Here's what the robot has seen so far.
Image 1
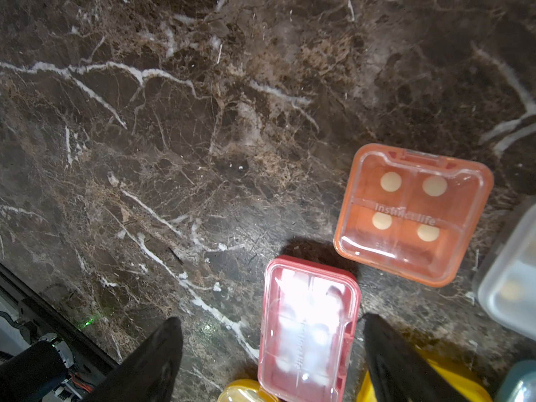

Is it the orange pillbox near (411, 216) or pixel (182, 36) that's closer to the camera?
The orange pillbox near (411, 216).
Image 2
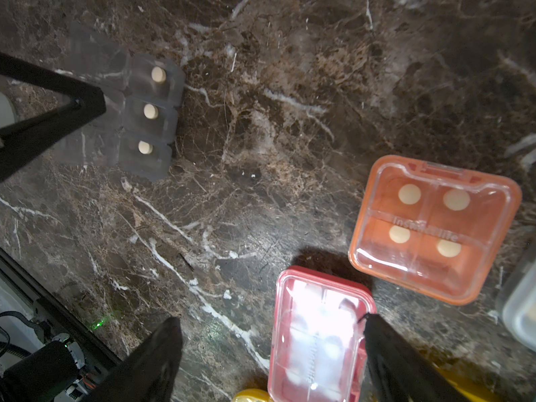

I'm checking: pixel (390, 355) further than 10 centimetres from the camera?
No.
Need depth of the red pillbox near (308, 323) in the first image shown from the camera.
16.6 centimetres.
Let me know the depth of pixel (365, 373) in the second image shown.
17.3 centimetres.
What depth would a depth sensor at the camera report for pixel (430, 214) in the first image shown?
12.9 centimetres.
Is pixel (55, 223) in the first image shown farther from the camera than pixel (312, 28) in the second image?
Yes.
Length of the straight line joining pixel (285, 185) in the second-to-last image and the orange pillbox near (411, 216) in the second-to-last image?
8.4 centimetres.
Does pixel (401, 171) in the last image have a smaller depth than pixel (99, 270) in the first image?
Yes.
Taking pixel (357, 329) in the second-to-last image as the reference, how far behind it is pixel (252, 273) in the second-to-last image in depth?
2.6 centimetres.
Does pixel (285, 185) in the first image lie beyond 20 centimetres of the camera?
No.
